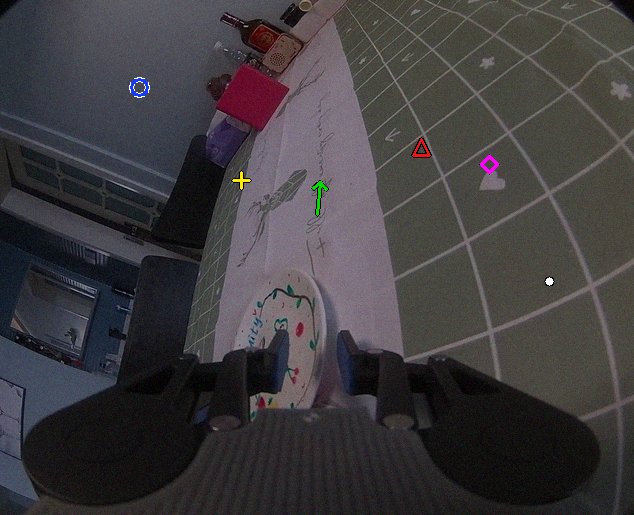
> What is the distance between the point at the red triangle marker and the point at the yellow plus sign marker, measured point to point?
449 millimetres
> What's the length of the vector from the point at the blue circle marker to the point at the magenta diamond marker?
1147 millimetres
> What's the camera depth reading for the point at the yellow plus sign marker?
566 millimetres
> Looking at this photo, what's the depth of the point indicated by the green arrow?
284 millimetres
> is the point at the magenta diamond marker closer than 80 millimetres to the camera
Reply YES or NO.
NO
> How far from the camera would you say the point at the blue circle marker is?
796 millimetres
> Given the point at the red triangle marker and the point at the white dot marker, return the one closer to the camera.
the point at the white dot marker
